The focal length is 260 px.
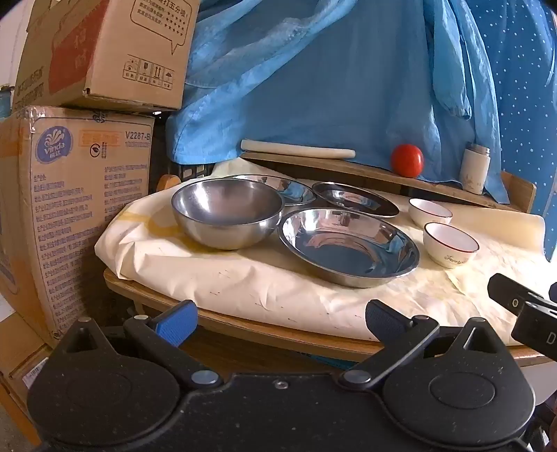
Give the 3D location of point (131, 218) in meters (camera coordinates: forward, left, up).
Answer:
(0.249, 0.165, 0.023)

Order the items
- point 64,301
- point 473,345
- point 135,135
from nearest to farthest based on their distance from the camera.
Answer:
1. point 473,345
2. point 64,301
3. point 135,135

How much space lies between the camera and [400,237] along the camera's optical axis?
0.287 m

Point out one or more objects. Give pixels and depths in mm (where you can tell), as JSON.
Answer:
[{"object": "wide steel plate", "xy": [348, 246], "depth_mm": 297}, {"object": "deep steel bowl", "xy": [227, 218]}]

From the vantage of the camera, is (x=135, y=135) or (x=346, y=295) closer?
(x=346, y=295)

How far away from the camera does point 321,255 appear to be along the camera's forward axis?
27.4 centimetres

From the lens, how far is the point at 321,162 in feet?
1.580

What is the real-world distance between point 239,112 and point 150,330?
464mm

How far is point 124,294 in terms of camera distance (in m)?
0.206

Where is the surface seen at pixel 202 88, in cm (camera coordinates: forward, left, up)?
(31.1, 11.5, 21.6)

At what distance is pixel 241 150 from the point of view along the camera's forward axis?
49.5 centimetres

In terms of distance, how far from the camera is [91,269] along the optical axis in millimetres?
249

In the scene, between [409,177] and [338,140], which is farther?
[338,140]

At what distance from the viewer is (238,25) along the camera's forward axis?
0.988 feet

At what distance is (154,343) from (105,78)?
0.822 ft

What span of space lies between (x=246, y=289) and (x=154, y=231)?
124 millimetres

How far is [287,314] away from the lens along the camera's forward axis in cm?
19.2

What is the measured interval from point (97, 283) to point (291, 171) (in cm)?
41.3
